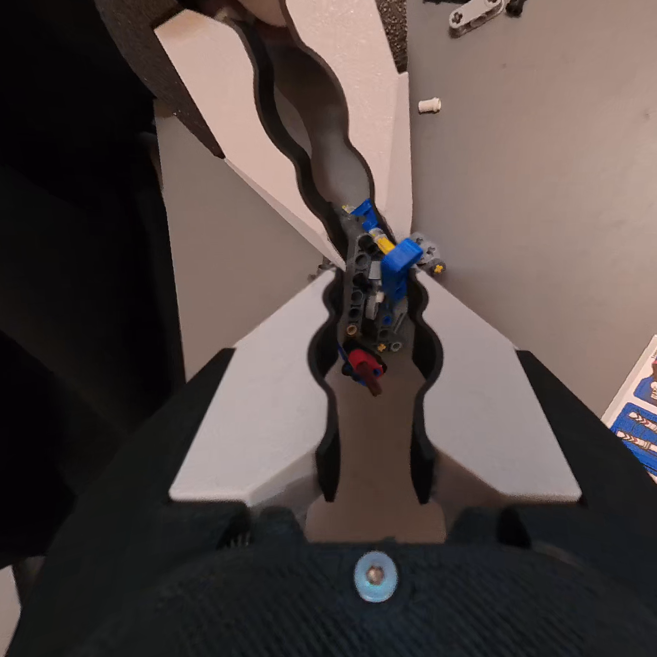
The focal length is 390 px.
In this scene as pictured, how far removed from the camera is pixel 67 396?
30.8cm

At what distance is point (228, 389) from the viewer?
86 mm

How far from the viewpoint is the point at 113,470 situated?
0.240 feet

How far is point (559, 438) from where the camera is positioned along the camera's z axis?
6.8 cm

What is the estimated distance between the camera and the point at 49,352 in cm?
27.1

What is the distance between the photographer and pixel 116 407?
0.31 metres

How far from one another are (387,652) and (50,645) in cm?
4.1

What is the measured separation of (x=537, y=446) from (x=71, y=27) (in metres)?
0.31

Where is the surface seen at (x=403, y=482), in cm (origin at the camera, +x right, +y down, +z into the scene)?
(4.6, 8.8, 22.6)

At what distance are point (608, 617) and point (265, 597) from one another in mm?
41

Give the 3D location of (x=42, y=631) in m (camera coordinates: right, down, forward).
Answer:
(-0.034, 0.037, 0.055)

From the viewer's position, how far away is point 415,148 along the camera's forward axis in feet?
0.61

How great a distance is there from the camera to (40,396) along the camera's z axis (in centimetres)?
29.8

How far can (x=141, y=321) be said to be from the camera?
0.32 meters

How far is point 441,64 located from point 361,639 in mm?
209

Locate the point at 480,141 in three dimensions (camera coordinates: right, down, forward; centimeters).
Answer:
(7.2, -8.8, 16.8)
